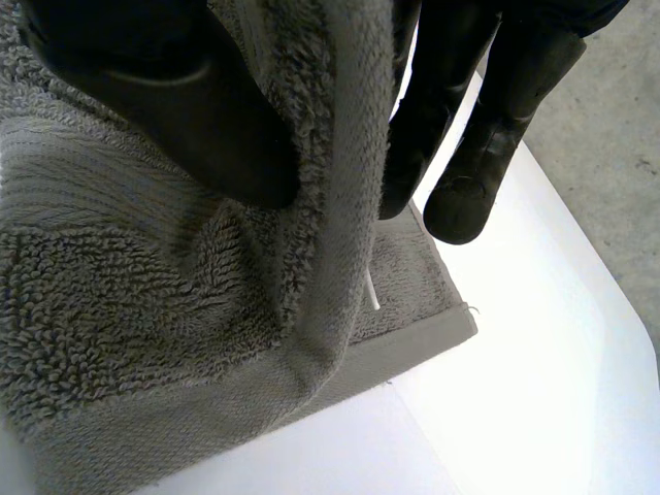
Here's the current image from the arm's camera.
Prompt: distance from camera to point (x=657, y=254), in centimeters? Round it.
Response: 57 cm

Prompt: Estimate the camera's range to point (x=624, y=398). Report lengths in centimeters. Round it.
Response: 40 cm

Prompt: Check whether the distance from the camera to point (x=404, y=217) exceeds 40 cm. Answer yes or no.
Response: no

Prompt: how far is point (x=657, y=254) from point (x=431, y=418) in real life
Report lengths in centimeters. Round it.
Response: 56 cm

